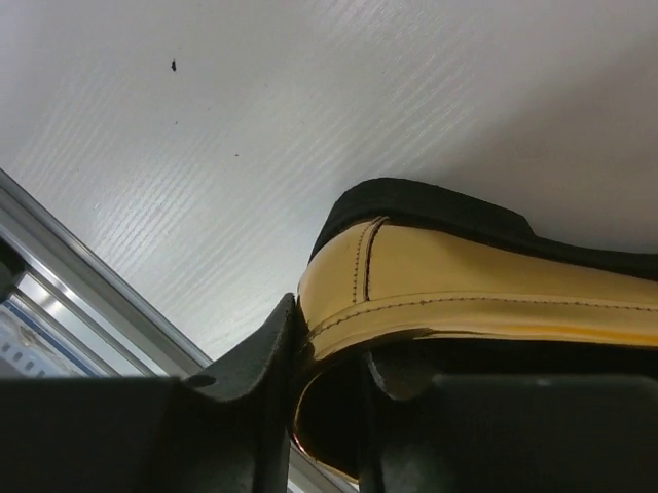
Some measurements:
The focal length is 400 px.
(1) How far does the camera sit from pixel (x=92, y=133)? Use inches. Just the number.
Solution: 7.8
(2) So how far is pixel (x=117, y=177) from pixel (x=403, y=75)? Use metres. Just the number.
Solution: 0.152
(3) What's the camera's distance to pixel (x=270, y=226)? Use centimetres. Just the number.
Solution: 19.8
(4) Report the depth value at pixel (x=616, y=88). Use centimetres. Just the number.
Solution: 13.5
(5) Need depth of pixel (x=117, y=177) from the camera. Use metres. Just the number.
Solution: 0.208
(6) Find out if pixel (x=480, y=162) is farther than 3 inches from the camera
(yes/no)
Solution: Yes
